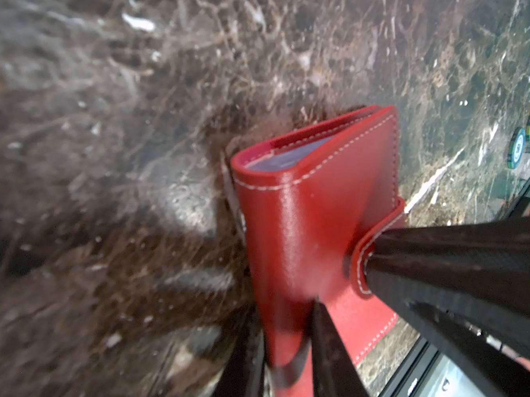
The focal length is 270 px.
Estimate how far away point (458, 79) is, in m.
0.166
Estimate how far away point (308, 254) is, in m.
0.077
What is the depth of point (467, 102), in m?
0.181
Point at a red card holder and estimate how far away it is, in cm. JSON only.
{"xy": [316, 179], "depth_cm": 7.3}
